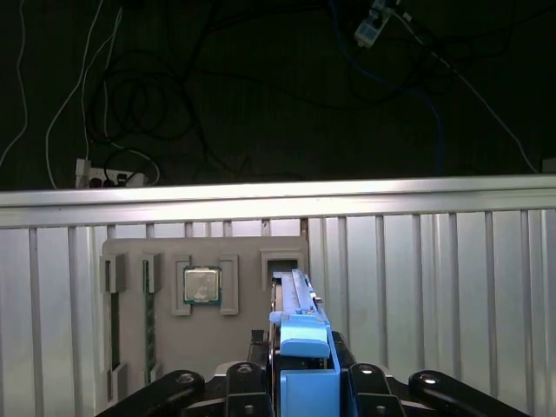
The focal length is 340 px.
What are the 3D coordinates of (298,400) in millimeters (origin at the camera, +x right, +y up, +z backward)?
(7, -62, -113)

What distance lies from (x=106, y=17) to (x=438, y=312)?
4.457 ft

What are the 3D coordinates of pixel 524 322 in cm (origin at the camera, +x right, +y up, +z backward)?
(26.5, -11.8, -36.5)

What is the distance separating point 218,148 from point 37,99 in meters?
0.646

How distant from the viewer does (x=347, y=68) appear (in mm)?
1199

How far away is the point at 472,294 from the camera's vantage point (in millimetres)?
363

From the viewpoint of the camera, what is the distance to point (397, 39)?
3.943ft

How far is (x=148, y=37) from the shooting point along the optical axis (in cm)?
117.3

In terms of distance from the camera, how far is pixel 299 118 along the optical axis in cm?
119.4

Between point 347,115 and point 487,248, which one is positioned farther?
point 347,115

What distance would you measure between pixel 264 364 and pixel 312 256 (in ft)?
0.797

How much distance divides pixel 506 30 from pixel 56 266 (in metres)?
1.535

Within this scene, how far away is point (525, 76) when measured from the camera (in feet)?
4.026

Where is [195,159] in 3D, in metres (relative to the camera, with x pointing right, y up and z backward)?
(-0.282, 0.184, -1.180)

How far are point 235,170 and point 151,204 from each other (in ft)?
2.776

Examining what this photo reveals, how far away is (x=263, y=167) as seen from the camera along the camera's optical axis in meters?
1.190

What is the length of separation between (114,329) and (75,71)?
1.164 meters

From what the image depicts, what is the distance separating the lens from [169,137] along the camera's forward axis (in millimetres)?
1177

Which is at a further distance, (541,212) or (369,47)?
(369,47)

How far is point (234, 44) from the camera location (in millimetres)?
1179
